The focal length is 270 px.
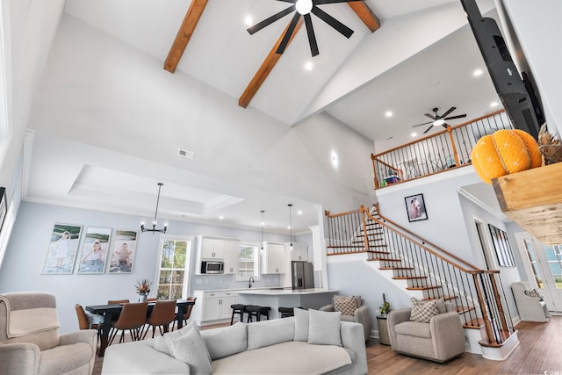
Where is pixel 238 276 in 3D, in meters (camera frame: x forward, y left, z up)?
(8.80, 1.41, -2.93)

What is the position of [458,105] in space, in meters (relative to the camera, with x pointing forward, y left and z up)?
(7.54, -5.03, 2.31)

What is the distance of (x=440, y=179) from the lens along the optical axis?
19.1 ft

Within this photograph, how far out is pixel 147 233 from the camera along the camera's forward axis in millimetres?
7133

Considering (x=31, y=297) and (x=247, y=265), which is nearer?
(x=31, y=297)

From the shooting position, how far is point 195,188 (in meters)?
5.65

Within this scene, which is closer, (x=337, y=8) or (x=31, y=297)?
(x=31, y=297)

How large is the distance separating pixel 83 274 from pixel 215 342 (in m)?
4.78

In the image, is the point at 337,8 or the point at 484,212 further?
the point at 484,212

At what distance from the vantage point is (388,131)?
9.06 m

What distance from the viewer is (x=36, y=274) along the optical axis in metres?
5.38

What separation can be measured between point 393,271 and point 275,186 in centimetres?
288

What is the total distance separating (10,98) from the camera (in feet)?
5.75

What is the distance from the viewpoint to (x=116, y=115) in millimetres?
3896

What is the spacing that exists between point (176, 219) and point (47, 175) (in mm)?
3613

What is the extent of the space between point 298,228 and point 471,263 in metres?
5.55

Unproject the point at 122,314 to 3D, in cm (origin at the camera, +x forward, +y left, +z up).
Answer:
(439, 262, -210)

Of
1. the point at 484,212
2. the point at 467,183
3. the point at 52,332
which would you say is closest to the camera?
the point at 52,332

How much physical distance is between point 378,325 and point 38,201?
736 cm

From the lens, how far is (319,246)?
6.45 meters

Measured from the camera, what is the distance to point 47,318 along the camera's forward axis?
10.7 ft

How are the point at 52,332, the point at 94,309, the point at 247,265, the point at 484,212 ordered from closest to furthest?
the point at 52,332, the point at 94,309, the point at 484,212, the point at 247,265

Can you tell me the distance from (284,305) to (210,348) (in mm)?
2982
